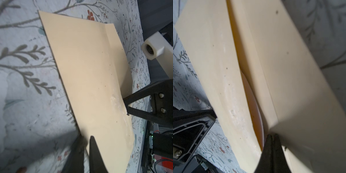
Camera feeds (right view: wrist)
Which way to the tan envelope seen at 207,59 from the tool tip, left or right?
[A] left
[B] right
[A] left
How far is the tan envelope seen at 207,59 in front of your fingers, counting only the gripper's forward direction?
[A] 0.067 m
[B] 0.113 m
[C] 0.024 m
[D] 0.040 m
[D] 0.040 m
